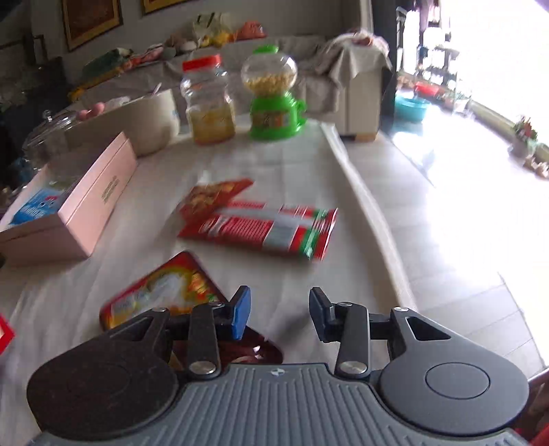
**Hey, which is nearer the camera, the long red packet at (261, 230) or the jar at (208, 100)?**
The long red packet.

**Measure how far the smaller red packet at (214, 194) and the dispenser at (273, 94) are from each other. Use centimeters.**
19.7 centimetres.

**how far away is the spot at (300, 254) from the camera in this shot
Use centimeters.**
19.4 centimetres.

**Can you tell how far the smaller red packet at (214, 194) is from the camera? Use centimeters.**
25.1 centimetres.

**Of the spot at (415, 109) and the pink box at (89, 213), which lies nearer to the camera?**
The pink box at (89, 213).

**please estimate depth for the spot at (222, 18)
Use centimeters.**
145.0 centimetres.

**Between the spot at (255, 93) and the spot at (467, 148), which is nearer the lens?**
The spot at (255, 93).

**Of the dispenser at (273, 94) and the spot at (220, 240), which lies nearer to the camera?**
The spot at (220, 240).

